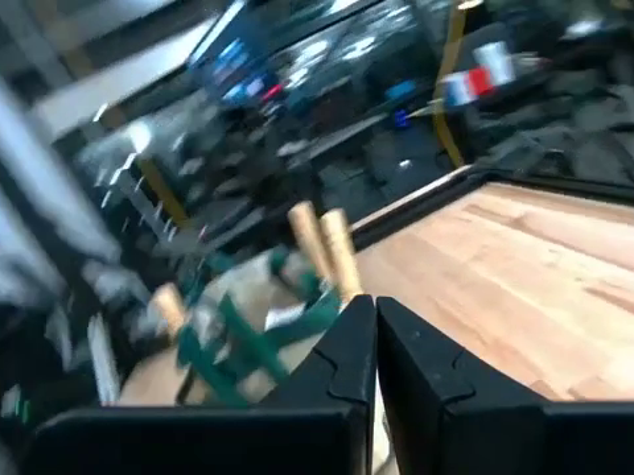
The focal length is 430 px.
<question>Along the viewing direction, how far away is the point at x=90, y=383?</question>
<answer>It's roughly 75.6 centimetres from the lens.</answer>
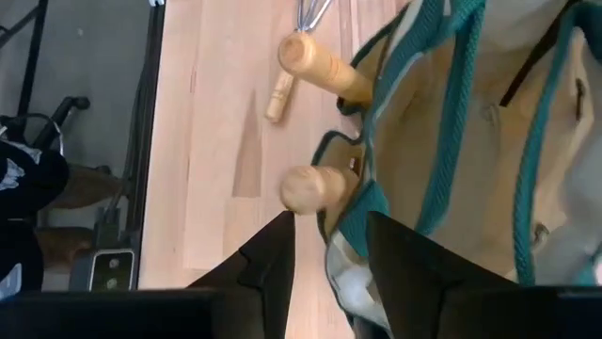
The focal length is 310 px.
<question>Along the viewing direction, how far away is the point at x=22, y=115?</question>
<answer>It's roughly 159.5 centimetres from the lens.</answer>
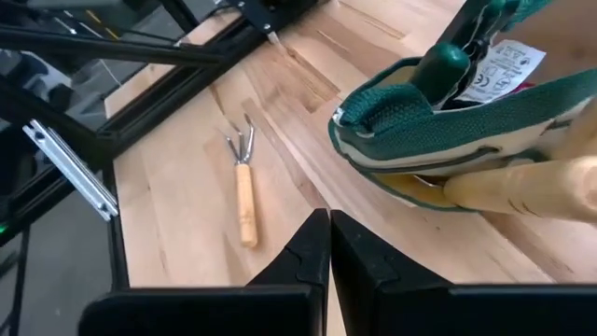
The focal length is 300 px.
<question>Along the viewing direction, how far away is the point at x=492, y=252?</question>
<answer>It's roughly 21.2 centimetres from the lens.</answer>
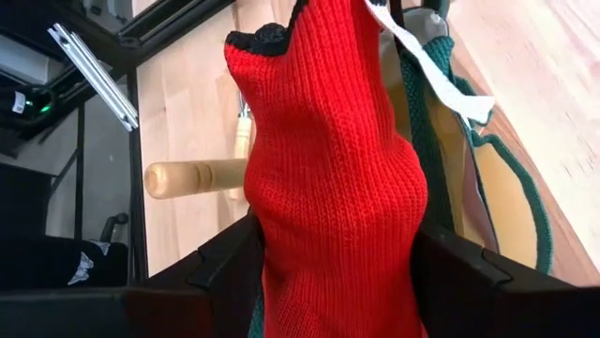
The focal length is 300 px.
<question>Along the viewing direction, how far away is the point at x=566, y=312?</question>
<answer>It's roughly 4.4 centimetres from the lens.</answer>
